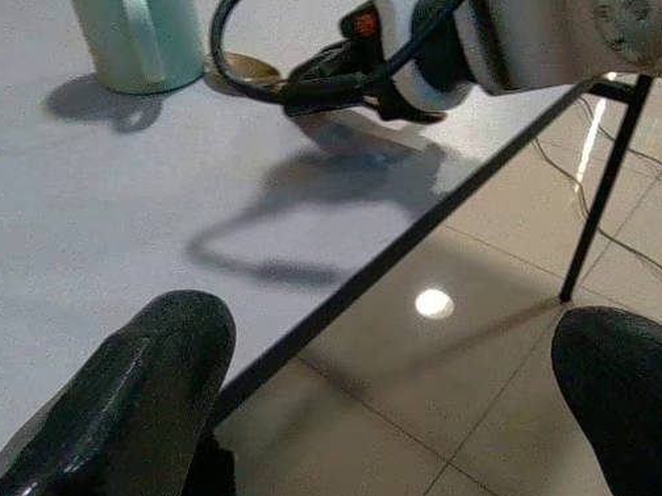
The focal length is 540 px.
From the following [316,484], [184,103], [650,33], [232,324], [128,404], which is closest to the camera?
[128,404]

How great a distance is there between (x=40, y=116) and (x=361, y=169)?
20.9cm

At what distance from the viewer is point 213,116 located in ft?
1.086

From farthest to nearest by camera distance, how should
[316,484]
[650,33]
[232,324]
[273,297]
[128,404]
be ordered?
[316,484], [273,297], [650,33], [232,324], [128,404]

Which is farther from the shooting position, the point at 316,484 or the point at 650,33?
the point at 316,484

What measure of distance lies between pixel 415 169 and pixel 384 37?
67 millimetres

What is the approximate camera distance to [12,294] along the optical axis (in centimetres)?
22.5

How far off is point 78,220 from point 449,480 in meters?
0.761

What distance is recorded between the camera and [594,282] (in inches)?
45.25

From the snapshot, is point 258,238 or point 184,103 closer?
point 258,238

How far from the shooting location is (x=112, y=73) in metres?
0.356

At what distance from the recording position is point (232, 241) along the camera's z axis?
246 millimetres

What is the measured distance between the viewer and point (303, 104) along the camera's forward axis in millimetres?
214

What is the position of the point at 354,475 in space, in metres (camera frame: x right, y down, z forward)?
(0.038, 0.368, 0.845)

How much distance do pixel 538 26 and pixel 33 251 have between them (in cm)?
23.4

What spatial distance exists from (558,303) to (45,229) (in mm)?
1032

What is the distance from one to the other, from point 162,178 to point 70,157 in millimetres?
62

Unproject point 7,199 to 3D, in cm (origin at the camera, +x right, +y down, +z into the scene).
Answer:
(-16.5, -2.5, 27.7)

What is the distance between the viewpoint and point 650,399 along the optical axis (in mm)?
69

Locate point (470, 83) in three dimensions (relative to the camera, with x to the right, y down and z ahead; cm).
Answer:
(6.7, -7.9, 25.9)

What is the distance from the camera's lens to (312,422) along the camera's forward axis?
90.6 centimetres

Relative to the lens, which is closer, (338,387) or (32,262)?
(32,262)

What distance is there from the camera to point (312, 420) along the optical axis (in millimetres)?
910
